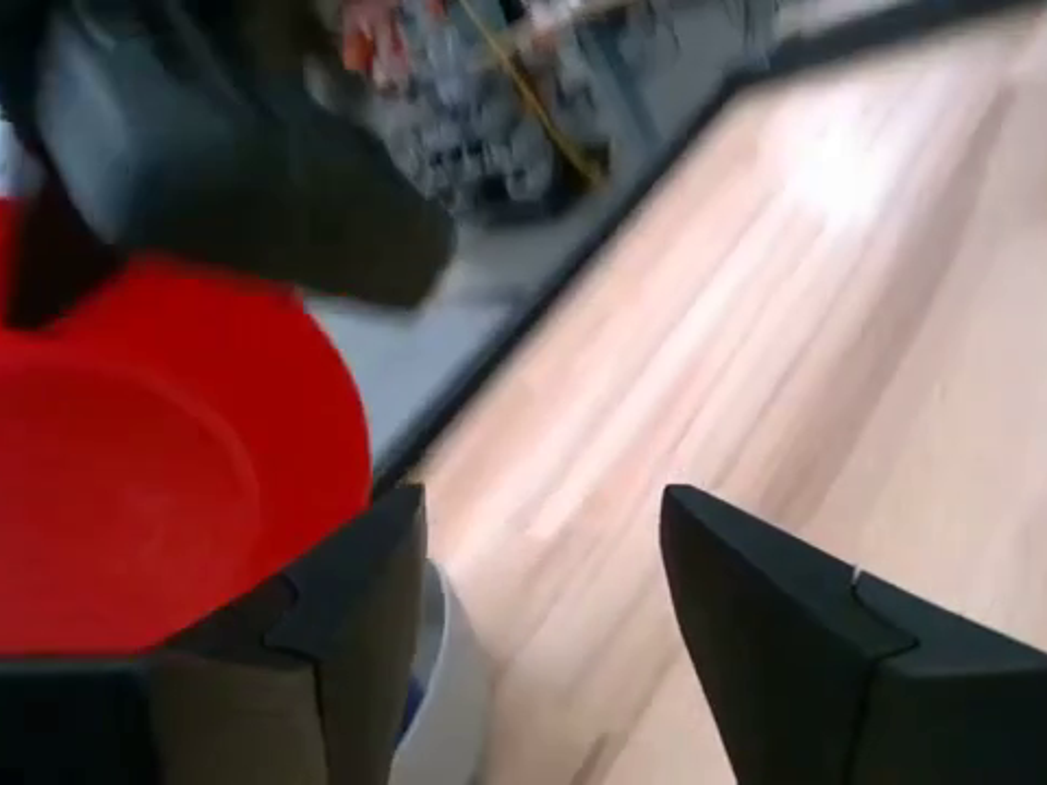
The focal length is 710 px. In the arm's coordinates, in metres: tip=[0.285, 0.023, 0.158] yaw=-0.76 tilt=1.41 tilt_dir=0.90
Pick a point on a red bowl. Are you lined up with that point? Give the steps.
Red bowl: pixel (40, 437)
Where the gripper would land, going straight down: below the image
Offset right in the image ~ -0.122 m
Offset up in the image ~ 0.065 m
Image right, in the arm's axes = (cos(yaw), sin(yaw)) = (cos(-0.76), sin(-0.76)) = (0.725, -0.689)
Image up, in the arm's axes = (-sin(yaw), cos(yaw)) = (0.689, 0.725)
Move = offset right * image right + offset up * image up = -0.122 * (0.725, -0.689) + 0.065 * (0.689, 0.725) = (-0.044, 0.131) m
Target = tip + move = (0.285, 0.023) + (-0.044, 0.131) = (0.241, 0.154) m
Distance to move = sqrt((-0.044)**2 + 0.131**2) = 0.138 m
Lined up (within 0.02 m)? 0.138 >= 0.02, so no
